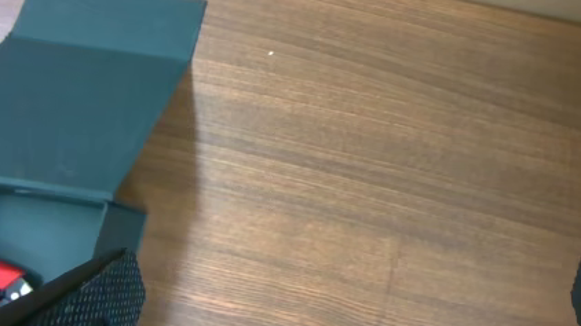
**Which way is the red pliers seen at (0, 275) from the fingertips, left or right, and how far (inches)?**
12.5 inches to the left

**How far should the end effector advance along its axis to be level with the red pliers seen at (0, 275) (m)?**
0.220 metres

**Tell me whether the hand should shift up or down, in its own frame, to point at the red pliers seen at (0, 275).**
down

